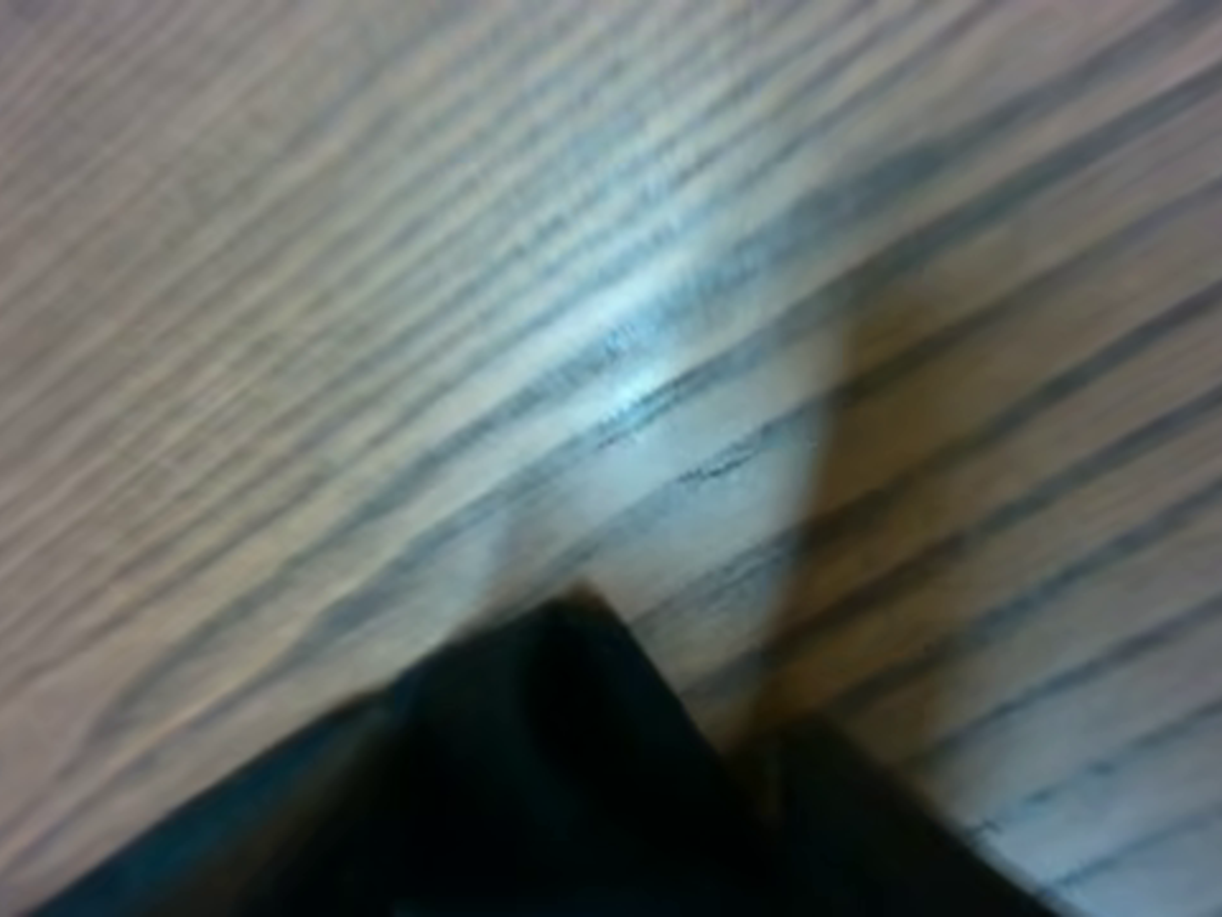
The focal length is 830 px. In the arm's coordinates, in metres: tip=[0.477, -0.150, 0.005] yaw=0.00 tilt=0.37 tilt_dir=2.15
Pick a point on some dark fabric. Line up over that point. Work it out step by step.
Dark fabric: pixel (515, 788)
Where the gripper would land: (600, 733)
Offset right in the image: about -0.011 m
Offset up in the image: about -0.008 m
Image right, in the arm's axes = (cos(yaw), sin(yaw)) = (cos(0.00), sin(0.00)) = (1.000, 0.000)
Image up, in the arm's axes = (-sin(yaw), cos(yaw)) = (0.000, 1.000)
Move = offset right * image right + offset up * image up = -0.011 * (1.000, 0.000) + (-0.008) * (0.000, 1.000) = (-0.011, -0.008) m
Goal = tip + move = (0.477, -0.150) + (-0.011, -0.008) = (0.466, -0.158) m
Length of the move = sqrt((-0.011)^2 + (-0.008)^2) = 0.014 m
Lined up before moving (within 0.02 m)? 0.014 < 0.02, so yes
